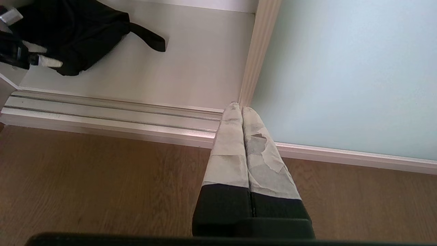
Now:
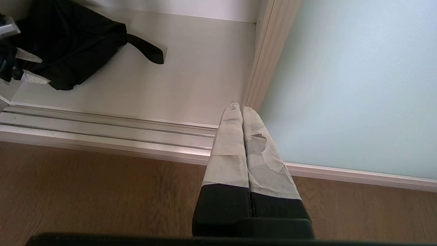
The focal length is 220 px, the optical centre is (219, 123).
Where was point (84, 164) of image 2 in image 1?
[89, 147]
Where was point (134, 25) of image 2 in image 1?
[137, 15]
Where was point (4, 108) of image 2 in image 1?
[12, 93]
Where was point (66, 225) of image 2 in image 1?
[72, 203]
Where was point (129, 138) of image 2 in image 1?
[133, 121]
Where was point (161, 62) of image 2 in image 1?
[163, 50]
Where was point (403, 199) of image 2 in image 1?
[397, 181]
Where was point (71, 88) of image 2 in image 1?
[76, 73]
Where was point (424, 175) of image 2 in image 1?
[416, 155]
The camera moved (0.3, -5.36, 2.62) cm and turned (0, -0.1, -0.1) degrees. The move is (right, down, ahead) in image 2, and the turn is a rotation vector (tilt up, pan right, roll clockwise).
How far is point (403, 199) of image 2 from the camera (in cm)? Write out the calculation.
Match in image 1: (397, 181)
Lens distortion: small
Corrected for the turn = (397, 181) rotated by (0, 0.1, 0.1) degrees = (398, 181)
Disparity in y = 181 − 199 = -18 px
Pixels from centre = 181 − 123 = 58 px
Depth = (focal length × move down − pixels from centre × move ahead) ÷ disparity = (220 × (-5.36) − 58 × 2.62) ÷ (-18) = (-1179.2 − 151.96) ÷ (-18) = -1331.16 ÷ (-18) = 74.0 cm
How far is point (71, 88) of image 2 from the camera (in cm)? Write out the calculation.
Match in image 1: (76, 73)
Lens distortion: small
Corrected for the turn = (76, 73) rotated by (0, 0.1, 0.1) degrees = (77, 73)
Disparity in y = 73 − 88 = -15 px
Pixels from centre = 73 − 123 = -50 px
Depth = (focal length × move down − pixels from centre × move ahead) ÷ disparity = (220 × (-5.36) − (-50) × 2.62) ÷ (-15) = (-1179.2 − (-131)) ÷ (-15) = -1048.2 ÷ (-15) = 69.9 cm
